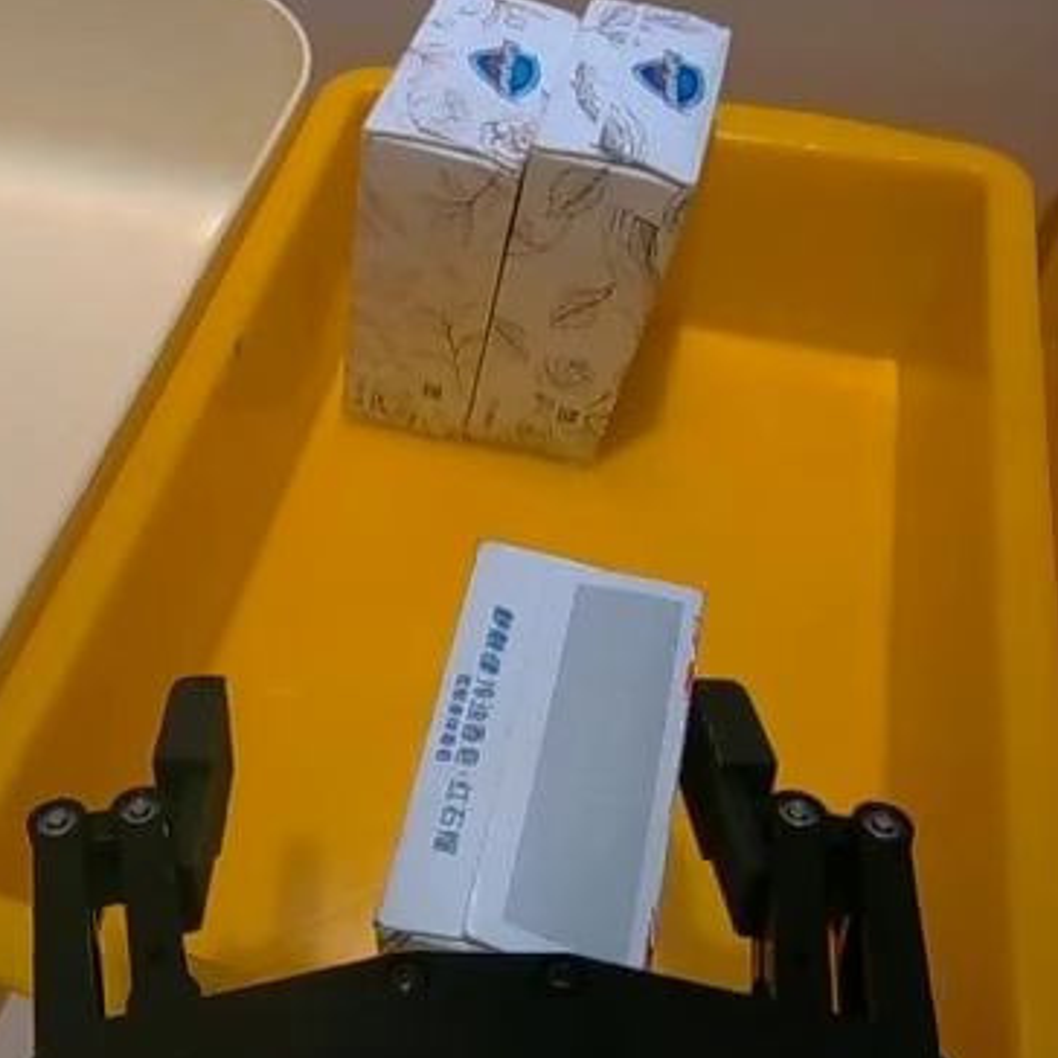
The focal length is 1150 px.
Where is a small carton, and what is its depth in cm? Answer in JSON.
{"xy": [611, 170], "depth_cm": 23.4}
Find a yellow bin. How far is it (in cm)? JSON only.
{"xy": [826, 437], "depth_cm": 31.5}
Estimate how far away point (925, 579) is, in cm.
25.9
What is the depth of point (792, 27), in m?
0.294
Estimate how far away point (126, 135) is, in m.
0.379
